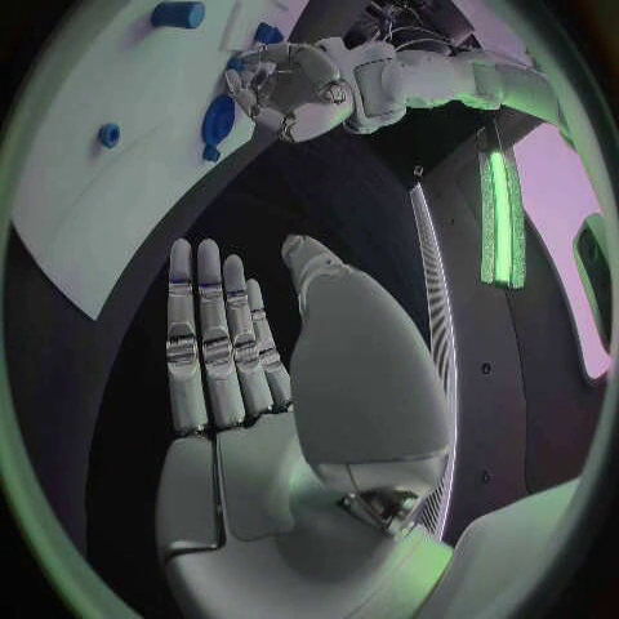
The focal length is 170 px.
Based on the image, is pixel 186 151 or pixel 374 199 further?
pixel 374 199

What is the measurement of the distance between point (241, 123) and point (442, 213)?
2.73 metres

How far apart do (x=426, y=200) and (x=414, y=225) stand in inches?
18.20

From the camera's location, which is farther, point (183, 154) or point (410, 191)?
point (410, 191)

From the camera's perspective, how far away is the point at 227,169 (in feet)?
1.04

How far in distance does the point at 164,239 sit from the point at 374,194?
80.56 inches

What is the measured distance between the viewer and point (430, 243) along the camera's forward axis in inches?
78.91

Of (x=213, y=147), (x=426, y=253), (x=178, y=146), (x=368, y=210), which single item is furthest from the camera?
(x=426, y=253)

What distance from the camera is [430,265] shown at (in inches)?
76.27

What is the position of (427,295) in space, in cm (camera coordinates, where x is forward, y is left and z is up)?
(187.2, -156.0, 13.9)

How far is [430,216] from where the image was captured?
6.827ft

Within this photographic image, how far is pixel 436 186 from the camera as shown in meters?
2.00

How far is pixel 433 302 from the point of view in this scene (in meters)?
1.75

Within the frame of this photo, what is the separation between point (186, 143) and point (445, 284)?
233.2 centimetres

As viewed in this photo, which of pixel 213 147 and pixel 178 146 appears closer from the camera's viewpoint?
pixel 178 146

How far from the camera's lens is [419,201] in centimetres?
236.9

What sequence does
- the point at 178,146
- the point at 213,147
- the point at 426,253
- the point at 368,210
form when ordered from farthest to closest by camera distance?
1. the point at 426,253
2. the point at 368,210
3. the point at 213,147
4. the point at 178,146

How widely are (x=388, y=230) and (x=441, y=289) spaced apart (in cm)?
87.2

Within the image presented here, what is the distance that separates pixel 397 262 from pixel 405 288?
8.92 inches

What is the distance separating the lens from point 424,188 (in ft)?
7.47

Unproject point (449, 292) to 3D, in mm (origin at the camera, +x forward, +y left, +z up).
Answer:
(1548, -1635, 158)

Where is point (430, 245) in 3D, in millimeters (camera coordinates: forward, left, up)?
(2000, -1767, 722)

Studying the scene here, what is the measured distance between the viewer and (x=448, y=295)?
1.56 metres
